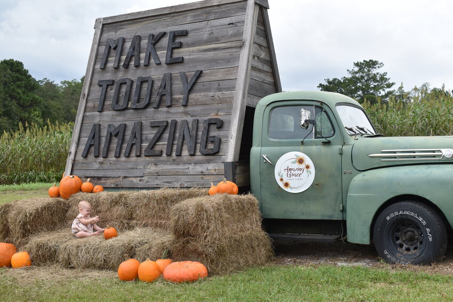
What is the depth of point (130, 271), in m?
5.254
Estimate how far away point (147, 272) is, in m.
5.191
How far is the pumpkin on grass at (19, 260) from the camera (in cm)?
614.5
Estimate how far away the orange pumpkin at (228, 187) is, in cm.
640.6
